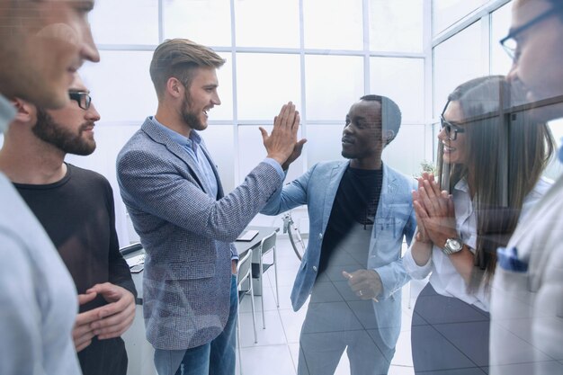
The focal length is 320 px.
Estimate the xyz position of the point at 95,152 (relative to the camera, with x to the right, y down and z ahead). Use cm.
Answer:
(-39, -7, 67)

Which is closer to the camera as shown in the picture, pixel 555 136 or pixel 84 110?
pixel 84 110

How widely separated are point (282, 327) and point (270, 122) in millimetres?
726

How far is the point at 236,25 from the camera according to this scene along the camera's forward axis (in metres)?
0.91

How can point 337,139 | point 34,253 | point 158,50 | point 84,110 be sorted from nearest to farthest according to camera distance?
point 34,253 → point 84,110 → point 158,50 → point 337,139

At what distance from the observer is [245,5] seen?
94 centimetres

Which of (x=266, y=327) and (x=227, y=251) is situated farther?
(x=266, y=327)

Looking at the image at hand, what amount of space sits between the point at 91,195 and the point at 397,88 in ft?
3.39

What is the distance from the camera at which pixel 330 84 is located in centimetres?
104

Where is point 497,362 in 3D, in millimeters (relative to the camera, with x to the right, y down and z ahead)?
(706, 572, 1030)

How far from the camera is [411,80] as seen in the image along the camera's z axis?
1.20 meters

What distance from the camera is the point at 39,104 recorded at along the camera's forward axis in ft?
1.70

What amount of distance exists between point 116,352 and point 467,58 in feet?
4.58

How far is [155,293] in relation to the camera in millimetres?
819

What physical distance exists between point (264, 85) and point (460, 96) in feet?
2.35

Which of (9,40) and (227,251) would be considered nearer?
(9,40)

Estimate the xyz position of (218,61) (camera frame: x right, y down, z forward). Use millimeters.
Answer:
(-164, -331, 830)

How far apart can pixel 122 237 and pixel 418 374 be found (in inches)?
46.2

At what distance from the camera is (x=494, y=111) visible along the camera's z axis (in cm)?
105

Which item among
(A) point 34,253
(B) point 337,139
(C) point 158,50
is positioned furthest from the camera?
(B) point 337,139

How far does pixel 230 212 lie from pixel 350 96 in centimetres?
61

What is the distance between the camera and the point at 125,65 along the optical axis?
0.77 m

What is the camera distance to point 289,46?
3.22 ft
